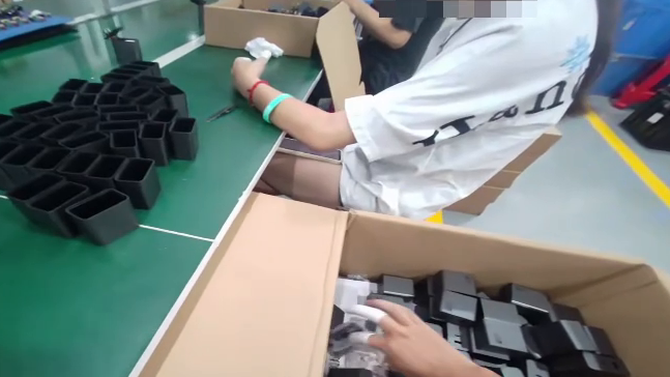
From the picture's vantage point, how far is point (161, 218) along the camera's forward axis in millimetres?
343

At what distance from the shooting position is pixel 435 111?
1.782 feet

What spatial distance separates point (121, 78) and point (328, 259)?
1.741 feet

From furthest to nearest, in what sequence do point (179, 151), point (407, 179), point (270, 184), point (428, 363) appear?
point (270, 184), point (407, 179), point (179, 151), point (428, 363)

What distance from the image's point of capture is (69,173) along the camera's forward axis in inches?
11.99

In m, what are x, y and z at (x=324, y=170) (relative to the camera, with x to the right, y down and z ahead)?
(-0.027, -0.051, 0.766)

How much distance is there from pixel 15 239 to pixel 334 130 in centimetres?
47.4

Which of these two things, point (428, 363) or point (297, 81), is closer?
point (428, 363)

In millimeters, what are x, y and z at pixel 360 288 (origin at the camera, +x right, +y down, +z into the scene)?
(54, 253, 624)

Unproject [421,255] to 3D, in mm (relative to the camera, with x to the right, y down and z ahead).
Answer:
(150, 158, 609)

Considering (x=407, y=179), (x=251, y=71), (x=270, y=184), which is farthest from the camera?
(x=270, y=184)

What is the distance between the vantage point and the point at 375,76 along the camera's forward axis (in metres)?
1.583

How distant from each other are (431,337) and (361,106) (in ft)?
1.348

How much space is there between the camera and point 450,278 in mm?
603

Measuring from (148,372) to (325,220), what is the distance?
332 millimetres

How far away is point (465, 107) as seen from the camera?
551 millimetres

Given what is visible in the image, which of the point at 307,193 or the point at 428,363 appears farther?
the point at 307,193

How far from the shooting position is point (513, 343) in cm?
49.9

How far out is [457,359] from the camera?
13.82 inches

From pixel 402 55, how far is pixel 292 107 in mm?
1105

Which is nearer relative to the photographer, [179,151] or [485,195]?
[179,151]

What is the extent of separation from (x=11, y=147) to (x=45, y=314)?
0.887 ft

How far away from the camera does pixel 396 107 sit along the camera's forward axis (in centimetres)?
53.1
